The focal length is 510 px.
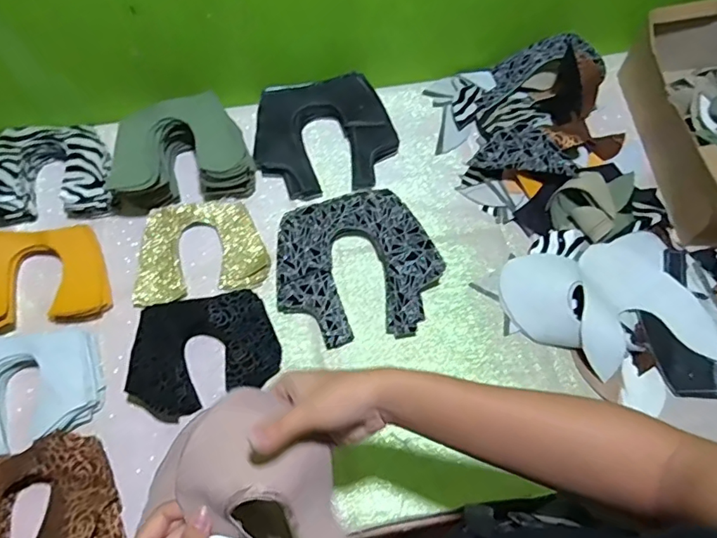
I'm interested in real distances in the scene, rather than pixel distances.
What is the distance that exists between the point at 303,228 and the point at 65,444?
34.5 cm

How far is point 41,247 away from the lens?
25.11 inches

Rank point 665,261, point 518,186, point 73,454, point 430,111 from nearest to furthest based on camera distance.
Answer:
point 73,454 < point 665,261 < point 518,186 < point 430,111

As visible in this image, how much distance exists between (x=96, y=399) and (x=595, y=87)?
772mm

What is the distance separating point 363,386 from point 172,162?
1.635ft

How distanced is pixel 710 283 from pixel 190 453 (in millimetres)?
615

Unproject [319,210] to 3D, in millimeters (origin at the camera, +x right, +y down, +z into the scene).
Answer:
(-50, -75, 651)

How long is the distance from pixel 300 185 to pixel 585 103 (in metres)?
0.431

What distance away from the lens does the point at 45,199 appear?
2.273 feet

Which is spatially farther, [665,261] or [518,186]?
[518,186]

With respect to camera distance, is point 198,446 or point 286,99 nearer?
point 198,446

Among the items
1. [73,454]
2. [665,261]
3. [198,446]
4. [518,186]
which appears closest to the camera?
[198,446]

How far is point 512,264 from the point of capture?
64.1 cm

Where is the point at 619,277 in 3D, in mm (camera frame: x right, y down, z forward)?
(317, 10, 619)

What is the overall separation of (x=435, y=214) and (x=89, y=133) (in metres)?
0.489

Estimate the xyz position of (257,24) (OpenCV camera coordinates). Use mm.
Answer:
(-137, -330, 686)

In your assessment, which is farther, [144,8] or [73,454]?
[144,8]

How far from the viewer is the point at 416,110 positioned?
780mm

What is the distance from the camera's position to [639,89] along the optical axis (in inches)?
27.41

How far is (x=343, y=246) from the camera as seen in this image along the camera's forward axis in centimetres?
66.5

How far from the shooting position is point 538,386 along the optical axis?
0.582 m

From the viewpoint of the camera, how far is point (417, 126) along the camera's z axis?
76.6 cm

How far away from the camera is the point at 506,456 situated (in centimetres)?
36.5
